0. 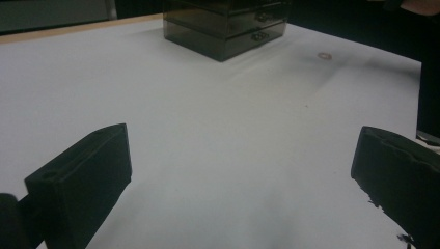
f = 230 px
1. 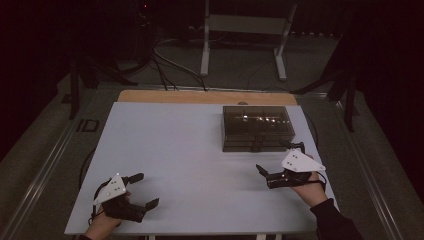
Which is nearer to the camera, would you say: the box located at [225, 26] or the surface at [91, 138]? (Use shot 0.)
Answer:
It looks like the surface at [91, 138] is nearer.
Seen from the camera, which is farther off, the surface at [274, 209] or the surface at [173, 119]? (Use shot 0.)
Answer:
The surface at [173, 119] is more distant.
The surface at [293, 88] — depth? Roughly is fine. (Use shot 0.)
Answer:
Its depth is about 314 mm.
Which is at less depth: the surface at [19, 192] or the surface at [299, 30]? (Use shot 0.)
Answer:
The surface at [19, 192] is closer to the camera.
